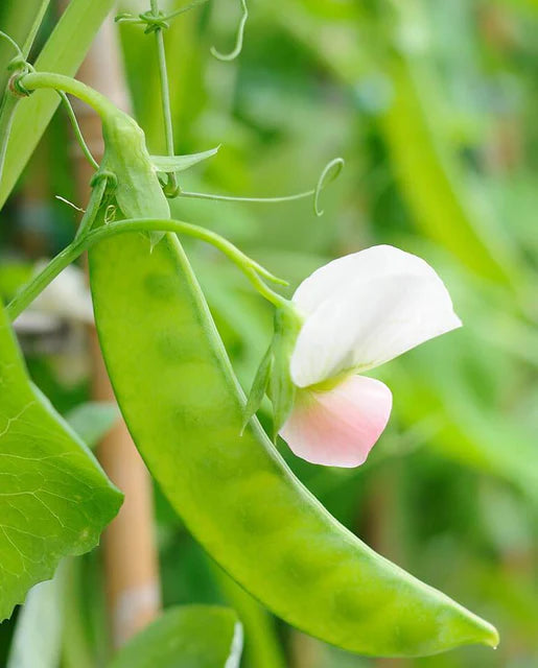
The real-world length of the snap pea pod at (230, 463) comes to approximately 9 cm.
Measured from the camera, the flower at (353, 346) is 19 cm away.
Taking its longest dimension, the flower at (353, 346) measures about 3 cm.
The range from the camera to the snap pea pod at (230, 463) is 20 cm.
